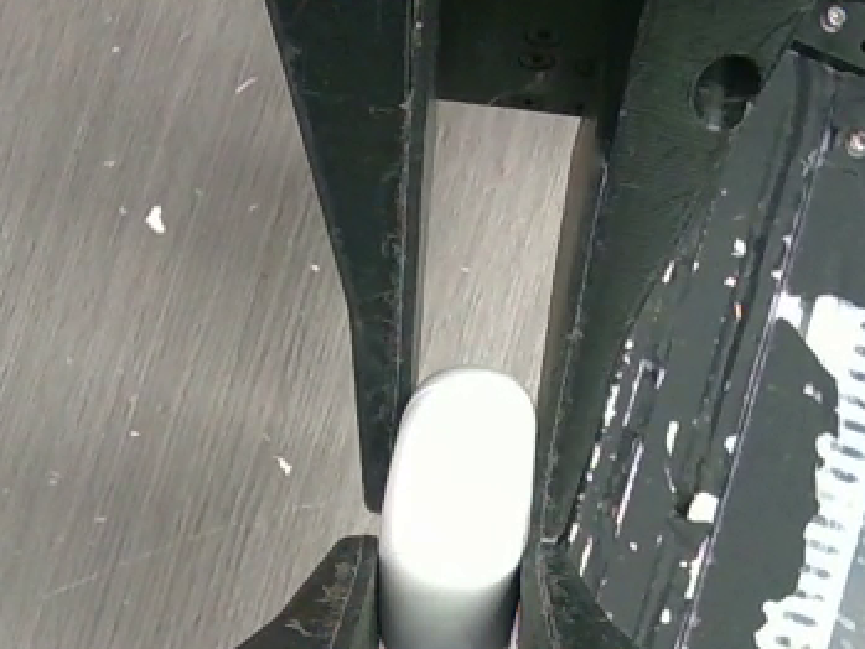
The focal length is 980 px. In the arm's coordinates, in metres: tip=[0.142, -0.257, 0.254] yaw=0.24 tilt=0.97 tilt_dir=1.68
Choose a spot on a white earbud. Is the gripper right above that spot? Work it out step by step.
White earbud: at (459, 491)
Going straight down, the gripper lands at: (437, 558)
Offset right in the image ≈ 0.000 m
Offset up in the image ≈ 0.009 m
Image right, in the arm's axes = (cos(yaw), sin(yaw)) = (cos(0.24), sin(0.24)) = (0.971, 0.238)
Image up, in the arm's axes = (-sin(yaw), cos(yaw)) = (-0.238, 0.971)
Move = offset right · image right + offset up · image up = 0.000 · (0.971, 0.238) + 0.009 · (-0.238, 0.971) = (-0.002, 0.009) m
Target = tip + move = (0.142, -0.257) + (-0.002, 0.009) = (0.140, -0.248) m
Length of the move = √((-0.002)² + 0.009²) = 0.009 m
Lined up (within 0.02 m)? 0.009 < 0.02, so yes
